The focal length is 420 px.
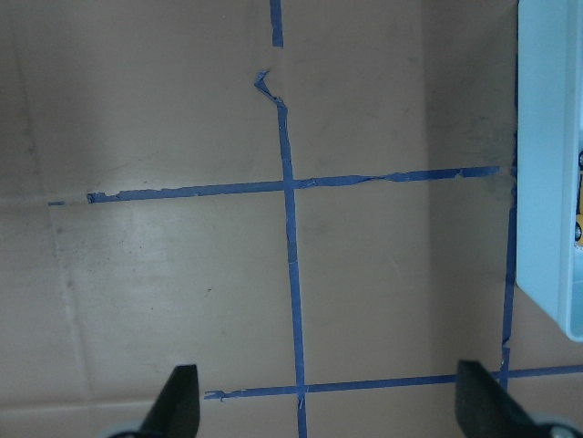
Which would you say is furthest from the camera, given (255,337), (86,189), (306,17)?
(255,337)

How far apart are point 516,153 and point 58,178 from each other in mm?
475

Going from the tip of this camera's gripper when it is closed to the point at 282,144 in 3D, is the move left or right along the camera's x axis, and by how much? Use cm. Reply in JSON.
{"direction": "left", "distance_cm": 2.5}

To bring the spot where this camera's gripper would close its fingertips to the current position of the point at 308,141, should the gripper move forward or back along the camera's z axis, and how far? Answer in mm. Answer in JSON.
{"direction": "forward", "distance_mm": 271}

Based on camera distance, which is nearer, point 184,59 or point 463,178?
point 184,59

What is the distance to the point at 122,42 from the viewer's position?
40.6cm

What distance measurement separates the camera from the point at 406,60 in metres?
0.415

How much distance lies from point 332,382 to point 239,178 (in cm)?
26.1

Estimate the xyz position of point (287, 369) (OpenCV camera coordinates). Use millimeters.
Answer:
(-11, 177, 487)

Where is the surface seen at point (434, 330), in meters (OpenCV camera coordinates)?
(0.157, 0.130, 0.479)

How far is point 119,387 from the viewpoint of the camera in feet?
1.603

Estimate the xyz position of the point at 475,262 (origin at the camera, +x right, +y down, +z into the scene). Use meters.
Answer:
(0.195, 0.051, 0.462)

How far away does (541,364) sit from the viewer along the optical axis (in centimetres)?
49.1

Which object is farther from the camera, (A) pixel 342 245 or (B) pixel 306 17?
(A) pixel 342 245

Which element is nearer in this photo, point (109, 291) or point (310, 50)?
point (310, 50)

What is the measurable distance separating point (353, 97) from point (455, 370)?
332mm

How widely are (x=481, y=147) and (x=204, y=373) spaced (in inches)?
15.50

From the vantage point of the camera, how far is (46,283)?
1.504ft

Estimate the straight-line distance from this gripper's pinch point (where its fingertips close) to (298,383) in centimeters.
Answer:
35.9

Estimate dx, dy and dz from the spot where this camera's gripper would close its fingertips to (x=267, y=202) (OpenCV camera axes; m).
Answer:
(-0.042, -0.075, 0.284)

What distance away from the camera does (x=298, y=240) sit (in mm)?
453

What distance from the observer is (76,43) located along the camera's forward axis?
0.405m

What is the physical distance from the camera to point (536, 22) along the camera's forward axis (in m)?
0.372

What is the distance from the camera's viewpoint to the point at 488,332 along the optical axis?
1.577 ft

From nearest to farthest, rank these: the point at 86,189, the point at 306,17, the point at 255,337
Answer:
the point at 306,17 < the point at 86,189 < the point at 255,337

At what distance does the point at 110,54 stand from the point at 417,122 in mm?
311

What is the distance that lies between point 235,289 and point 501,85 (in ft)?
1.142
